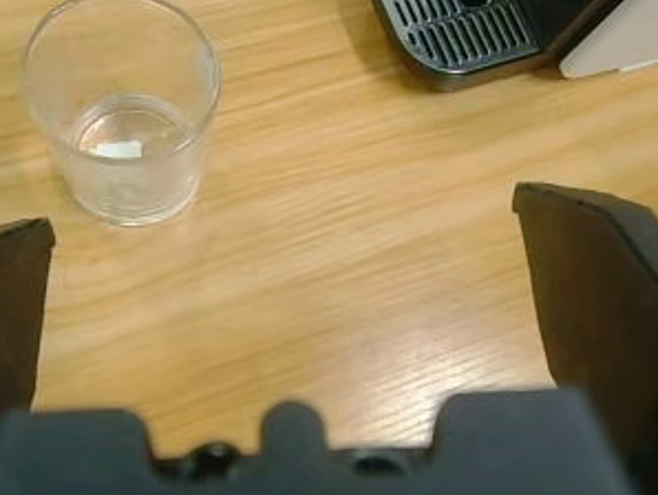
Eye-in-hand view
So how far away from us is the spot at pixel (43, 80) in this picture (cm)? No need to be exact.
The range from the camera to the spot at pixel (43, 80) is 25 centimetres.
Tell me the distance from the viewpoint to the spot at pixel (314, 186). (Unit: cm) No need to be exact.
Relative to the camera, the spot at pixel (314, 186) sits at a depth of 33 centimetres.
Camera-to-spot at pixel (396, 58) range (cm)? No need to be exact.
The spot at pixel (396, 58) appears at a camera distance of 37 centimetres.
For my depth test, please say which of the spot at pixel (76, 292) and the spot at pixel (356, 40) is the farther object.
Comparing how far the spot at pixel (76, 292) and the spot at pixel (356, 40) are from the camera, the farther is the spot at pixel (356, 40).
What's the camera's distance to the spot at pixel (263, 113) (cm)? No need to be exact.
The scene depth at the spot at pixel (263, 113) is 34 centimetres.
